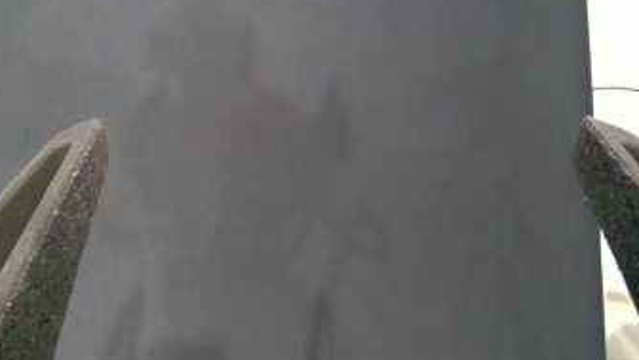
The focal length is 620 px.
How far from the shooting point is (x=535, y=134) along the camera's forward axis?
16.17 inches

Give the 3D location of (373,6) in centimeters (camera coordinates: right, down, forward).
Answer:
(3.4, -11.2, 39.9)

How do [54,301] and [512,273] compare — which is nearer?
[54,301]

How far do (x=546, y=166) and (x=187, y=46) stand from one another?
241mm

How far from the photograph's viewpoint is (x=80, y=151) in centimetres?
10.9

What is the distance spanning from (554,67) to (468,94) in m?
0.069

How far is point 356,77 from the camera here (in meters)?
0.386

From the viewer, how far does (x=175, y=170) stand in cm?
34.5

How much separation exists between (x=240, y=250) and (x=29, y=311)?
0.261 metres

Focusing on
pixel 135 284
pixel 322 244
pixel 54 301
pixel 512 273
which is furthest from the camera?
pixel 512 273

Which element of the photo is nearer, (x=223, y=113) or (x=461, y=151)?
(x=223, y=113)

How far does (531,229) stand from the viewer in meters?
0.396

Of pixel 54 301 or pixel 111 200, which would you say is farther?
pixel 111 200

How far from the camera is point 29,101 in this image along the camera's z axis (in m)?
0.331

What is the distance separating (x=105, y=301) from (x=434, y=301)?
187 millimetres

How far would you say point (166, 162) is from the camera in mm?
344

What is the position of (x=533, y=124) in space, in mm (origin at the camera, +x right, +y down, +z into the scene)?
(139, -36, 412)

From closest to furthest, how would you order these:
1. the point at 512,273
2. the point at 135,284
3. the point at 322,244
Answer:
the point at 135,284 → the point at 322,244 → the point at 512,273

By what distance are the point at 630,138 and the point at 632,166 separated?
11 mm

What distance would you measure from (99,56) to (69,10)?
0.107ft

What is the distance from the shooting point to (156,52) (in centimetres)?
35.6

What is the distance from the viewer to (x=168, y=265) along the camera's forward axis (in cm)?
33.4

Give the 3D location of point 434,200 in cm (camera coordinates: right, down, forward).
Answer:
(7.0, 1.3, 38.3)
